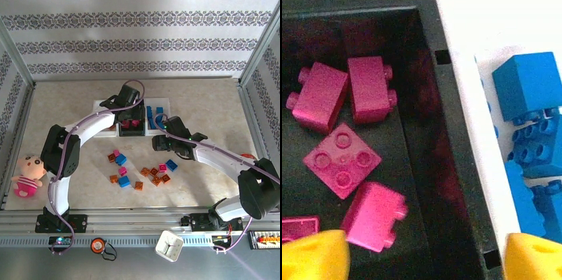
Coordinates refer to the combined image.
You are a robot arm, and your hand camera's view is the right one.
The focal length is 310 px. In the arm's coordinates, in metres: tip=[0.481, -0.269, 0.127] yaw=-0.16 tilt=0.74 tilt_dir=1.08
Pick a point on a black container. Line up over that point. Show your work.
Black container: at (452, 139)
Spot straight below the gripper: (384, 231)
Offset right in the image ≈ 0.020 m
Offset up in the image ≈ 0.041 m
Image right, in the arm's axes = (cos(yaw), sin(yaw)) = (cos(-0.16), sin(-0.16)) = (0.987, -0.159)
Image up, in the arm's axes = (-sin(yaw), cos(yaw)) = (0.159, 0.987)
Move = offset right × image right + offset up × image up = 0.020 × (0.987, -0.159) + 0.041 × (0.159, 0.987) = (0.026, 0.037) m
Goal = tip + move = (0.481, -0.269) + (0.026, 0.037) = (0.507, -0.232) m
Distance to move = √(0.026² + 0.037²) = 0.045 m
Lined up already (within 0.02 m)? 0.045 ≥ 0.02, so no
